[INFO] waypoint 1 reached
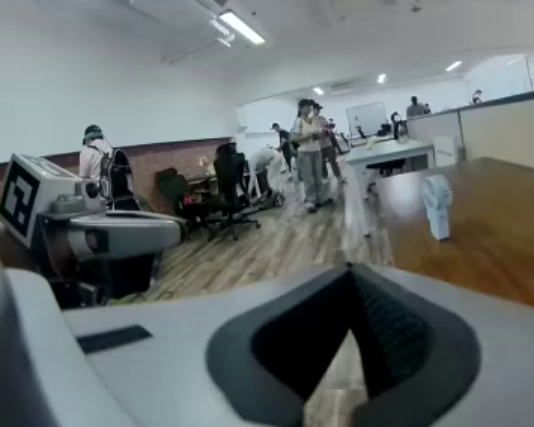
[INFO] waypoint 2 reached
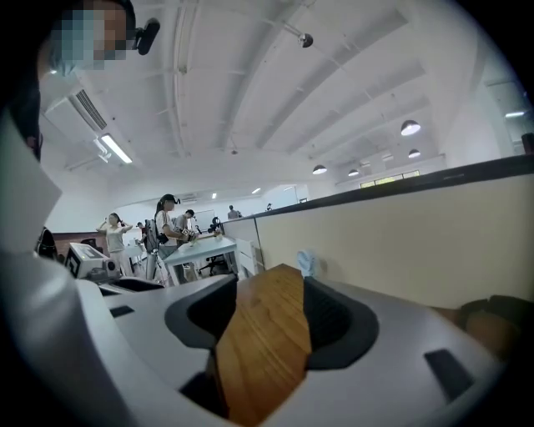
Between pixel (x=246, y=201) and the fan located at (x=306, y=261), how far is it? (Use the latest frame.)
~5.00 m

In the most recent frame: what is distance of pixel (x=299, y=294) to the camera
~0.35 m

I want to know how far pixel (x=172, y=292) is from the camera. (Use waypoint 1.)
~2.16 m

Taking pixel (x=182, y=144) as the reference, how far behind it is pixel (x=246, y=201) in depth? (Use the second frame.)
~2.42 m

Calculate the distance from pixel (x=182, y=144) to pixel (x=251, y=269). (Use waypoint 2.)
~3.73 m

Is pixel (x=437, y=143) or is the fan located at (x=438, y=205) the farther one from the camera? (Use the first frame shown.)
pixel (x=437, y=143)

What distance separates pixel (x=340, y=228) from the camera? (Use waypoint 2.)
~0.32 m

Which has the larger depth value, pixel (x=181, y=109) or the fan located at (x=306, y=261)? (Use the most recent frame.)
pixel (x=181, y=109)

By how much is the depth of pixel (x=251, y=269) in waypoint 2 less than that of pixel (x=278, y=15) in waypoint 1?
2.43 m

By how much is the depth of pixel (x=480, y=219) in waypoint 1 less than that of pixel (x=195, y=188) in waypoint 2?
3.19 m

